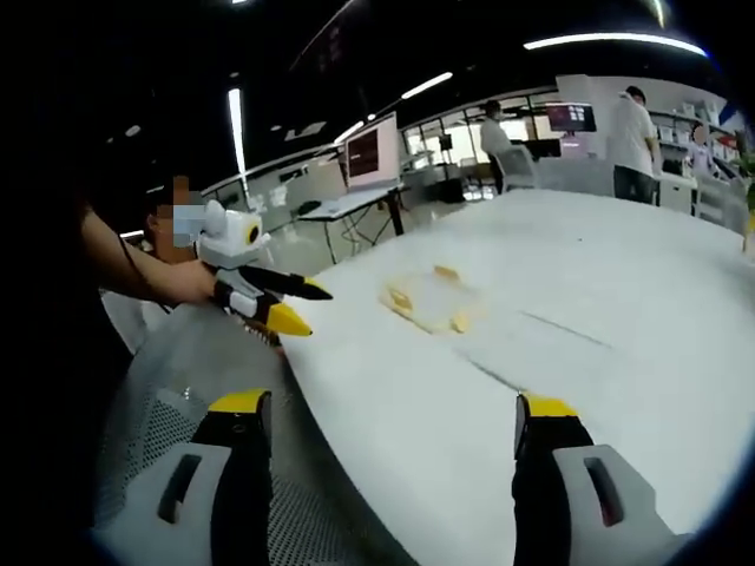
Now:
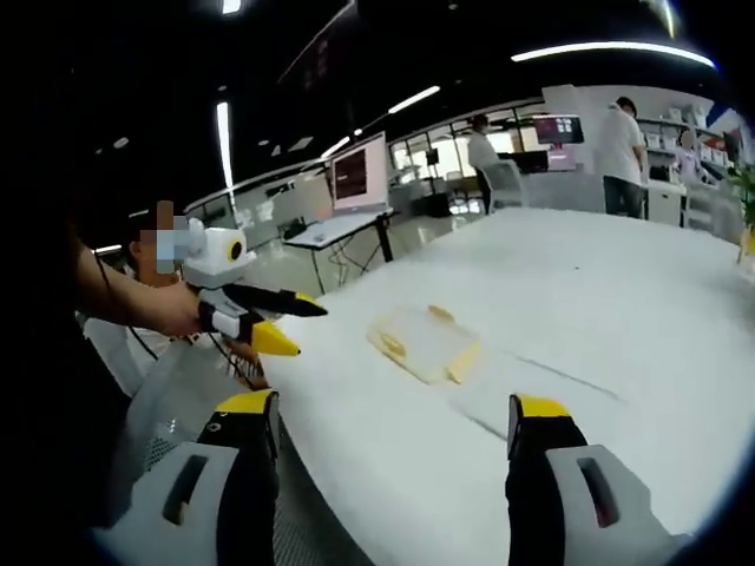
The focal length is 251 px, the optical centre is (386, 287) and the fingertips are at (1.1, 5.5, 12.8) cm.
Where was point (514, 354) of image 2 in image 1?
[518, 309]
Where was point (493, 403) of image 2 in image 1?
[495, 351]
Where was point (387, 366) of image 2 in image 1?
[394, 320]
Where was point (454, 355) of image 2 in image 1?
[459, 309]
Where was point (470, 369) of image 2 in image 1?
[473, 320]
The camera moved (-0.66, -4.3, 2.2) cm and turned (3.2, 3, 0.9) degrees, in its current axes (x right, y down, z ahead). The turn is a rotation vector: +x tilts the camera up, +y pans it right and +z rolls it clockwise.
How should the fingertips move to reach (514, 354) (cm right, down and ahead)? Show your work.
Same point in image 1: (518, 309)
Lens distortion: too large to triangulate
Estimated depth ~ 29.0 cm
Right of the camera ~ 16.8 cm
Down from the camera ~ 8.8 cm
Offset = (right, down, depth) - fingertips = (16.8, 8.8, 29.0) - (1.1, 5.5, 12.8) = (15.7, 3.3, 16.2) cm
Between the fingers? no
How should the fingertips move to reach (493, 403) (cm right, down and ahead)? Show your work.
Same point in image 1: (495, 351)
Lens distortion: too large to triangulate
Estimated depth ~ 23.6 cm
Right of the camera ~ 11.7 cm
Down from the camera ~ 12.8 cm
Offset = (right, down, depth) - fingertips = (11.7, 12.8, 23.6) - (1.1, 5.5, 12.8) = (10.6, 7.3, 10.8) cm
Between the fingers? no
